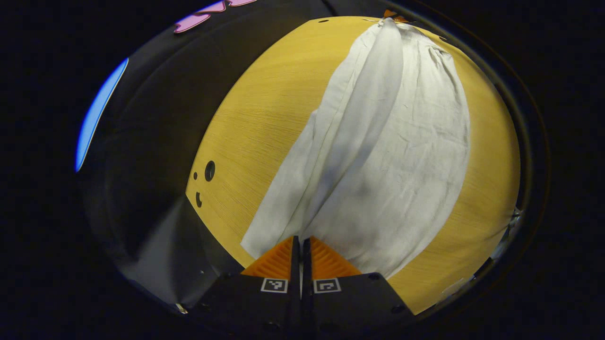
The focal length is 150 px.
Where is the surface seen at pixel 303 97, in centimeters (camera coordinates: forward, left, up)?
(23.7, -0.2, 15.0)

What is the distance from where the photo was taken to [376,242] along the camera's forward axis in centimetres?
13.5

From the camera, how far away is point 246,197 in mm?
255

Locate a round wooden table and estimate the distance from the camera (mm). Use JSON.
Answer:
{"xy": [264, 117], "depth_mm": 273}

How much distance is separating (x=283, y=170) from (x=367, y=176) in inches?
4.77

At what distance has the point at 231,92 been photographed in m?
0.385

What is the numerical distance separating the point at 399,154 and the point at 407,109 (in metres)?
0.072

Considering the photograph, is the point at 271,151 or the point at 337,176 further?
the point at 271,151

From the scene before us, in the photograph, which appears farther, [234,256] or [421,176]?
[234,256]

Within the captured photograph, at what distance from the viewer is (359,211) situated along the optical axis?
0.153 meters

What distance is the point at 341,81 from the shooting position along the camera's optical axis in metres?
0.198

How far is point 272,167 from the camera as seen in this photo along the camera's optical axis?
23.7 centimetres

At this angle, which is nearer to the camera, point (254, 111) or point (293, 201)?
point (293, 201)

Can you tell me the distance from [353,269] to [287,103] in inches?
11.34

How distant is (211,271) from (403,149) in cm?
67.2

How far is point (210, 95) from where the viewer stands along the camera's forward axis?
0.339 metres

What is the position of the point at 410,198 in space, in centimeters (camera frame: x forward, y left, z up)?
(12.9, -11.6, -3.1)

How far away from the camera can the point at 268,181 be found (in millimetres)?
235
